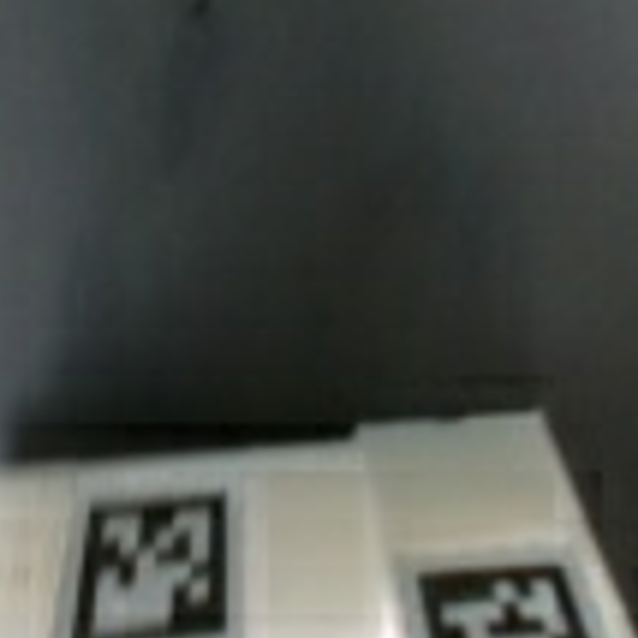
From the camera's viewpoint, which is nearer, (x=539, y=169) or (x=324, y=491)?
(x=324, y=491)

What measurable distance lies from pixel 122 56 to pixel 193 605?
5.4 centimetres

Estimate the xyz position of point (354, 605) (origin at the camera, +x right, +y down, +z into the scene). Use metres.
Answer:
(0.004, 0.018, 0.104)

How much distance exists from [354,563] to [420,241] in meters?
0.046

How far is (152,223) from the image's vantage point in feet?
0.469

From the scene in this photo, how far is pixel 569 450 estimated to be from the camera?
0.155 m

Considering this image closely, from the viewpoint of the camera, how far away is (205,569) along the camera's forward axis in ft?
0.352

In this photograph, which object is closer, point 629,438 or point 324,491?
point 324,491

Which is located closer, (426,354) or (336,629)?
(336,629)

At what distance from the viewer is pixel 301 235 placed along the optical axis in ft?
0.476

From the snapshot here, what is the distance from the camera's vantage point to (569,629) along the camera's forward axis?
0.345ft

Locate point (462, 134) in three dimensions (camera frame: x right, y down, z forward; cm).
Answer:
(2.2, -1.6, 14.4)

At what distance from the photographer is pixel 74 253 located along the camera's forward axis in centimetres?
14.3

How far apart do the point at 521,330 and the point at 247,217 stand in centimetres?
4.5

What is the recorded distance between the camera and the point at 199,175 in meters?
0.142

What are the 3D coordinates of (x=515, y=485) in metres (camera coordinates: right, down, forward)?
(0.025, 0.012, 0.121)

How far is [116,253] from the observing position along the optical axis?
143mm

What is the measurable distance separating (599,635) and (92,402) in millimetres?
80

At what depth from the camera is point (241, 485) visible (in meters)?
0.117

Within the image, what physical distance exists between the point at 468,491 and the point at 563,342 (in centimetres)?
3.9
